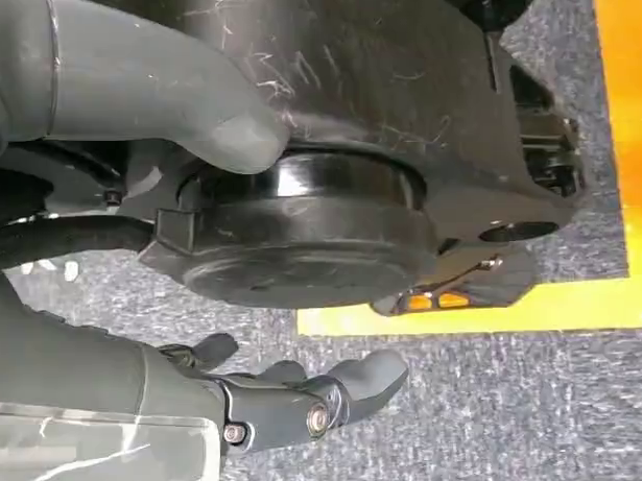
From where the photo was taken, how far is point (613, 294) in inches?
18.90

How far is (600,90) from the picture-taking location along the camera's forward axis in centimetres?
52.3

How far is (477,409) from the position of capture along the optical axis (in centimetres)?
52.5

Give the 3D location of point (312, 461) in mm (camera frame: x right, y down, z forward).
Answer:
(-12, 300, 608)

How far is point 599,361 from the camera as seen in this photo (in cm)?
47.9

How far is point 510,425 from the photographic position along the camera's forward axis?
50.6 cm

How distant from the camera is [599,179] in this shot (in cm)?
50.6

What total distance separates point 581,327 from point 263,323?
1.405 ft

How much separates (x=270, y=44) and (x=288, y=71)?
0.011 m

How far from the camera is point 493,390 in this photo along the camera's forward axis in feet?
1.711

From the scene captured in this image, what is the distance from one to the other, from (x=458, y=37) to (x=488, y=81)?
25 millimetres

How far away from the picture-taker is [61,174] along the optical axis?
14.4 cm

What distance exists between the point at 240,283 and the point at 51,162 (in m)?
0.076

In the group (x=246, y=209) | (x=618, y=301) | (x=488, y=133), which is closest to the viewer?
(x=246, y=209)

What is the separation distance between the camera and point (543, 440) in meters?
0.488

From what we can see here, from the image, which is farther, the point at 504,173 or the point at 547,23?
the point at 547,23

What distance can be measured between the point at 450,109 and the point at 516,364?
41.0 centimetres

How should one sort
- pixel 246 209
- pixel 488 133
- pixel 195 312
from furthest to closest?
pixel 195 312 > pixel 488 133 > pixel 246 209

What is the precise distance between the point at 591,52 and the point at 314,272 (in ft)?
1.754

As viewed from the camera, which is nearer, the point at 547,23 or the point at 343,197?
the point at 343,197

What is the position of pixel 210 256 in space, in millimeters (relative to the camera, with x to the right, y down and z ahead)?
(-39, 5, 156)

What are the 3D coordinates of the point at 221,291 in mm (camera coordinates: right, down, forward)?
(-40, 21, 180)

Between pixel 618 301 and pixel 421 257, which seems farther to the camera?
pixel 618 301
